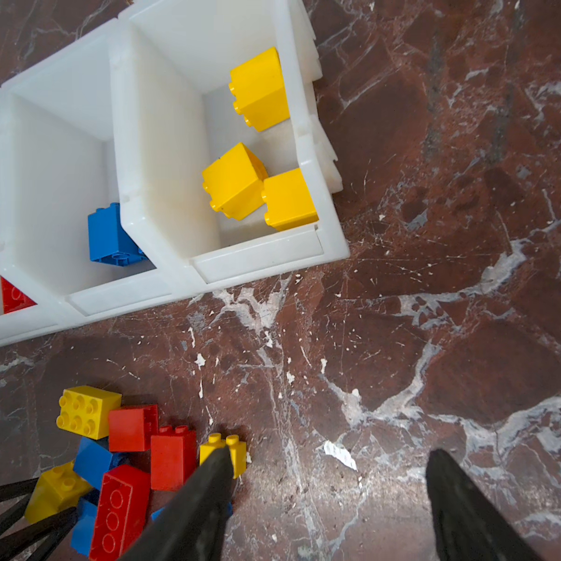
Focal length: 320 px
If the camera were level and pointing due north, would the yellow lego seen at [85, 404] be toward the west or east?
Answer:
West.
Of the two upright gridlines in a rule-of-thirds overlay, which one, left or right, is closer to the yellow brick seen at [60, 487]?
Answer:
Left.
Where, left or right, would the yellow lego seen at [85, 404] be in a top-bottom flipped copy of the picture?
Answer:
Left.
